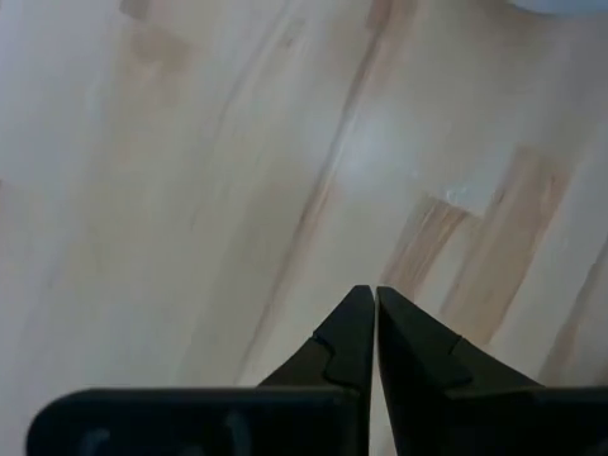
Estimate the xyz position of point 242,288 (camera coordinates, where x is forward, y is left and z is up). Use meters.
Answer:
(0.228, 0.033, -0.033)

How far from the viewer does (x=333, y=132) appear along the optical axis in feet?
0.720

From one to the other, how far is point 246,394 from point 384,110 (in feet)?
0.676

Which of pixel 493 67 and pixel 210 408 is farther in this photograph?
pixel 493 67

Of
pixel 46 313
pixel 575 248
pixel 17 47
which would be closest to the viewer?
pixel 17 47

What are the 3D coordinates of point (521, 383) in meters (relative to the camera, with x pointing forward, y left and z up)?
(0.056, -0.031, -0.022)

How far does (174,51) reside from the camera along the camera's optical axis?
0.205m

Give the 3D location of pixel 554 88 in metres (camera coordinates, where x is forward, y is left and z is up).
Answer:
(0.228, -0.146, 0.082)

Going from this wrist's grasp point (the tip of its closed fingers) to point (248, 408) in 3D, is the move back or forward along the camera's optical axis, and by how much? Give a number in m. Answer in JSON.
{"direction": "back", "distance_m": 0.073}

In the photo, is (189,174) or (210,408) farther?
(189,174)

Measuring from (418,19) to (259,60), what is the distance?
87mm

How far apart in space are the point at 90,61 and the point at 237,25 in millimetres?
72

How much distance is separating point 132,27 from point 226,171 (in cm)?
8.0

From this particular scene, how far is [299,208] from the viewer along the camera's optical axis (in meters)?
0.224

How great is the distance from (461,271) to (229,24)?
0.186m

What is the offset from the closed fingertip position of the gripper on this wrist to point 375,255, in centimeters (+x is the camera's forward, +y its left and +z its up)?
(12.5, -2.2, 0.5)

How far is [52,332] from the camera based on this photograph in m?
0.222

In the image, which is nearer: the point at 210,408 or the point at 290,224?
the point at 210,408

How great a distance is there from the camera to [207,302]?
22.7 cm

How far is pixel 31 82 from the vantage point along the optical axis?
20.2 centimetres

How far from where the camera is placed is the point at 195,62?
207 millimetres

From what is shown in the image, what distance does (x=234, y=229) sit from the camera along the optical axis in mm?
223

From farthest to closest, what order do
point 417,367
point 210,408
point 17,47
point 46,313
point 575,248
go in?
point 575,248 > point 46,313 > point 17,47 > point 417,367 > point 210,408

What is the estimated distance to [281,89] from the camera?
0.213 meters

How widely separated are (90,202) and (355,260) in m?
0.141

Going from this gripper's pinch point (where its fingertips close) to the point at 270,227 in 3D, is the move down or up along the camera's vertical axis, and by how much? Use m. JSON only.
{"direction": "up", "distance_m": 0.021}

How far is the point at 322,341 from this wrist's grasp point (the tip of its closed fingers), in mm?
39
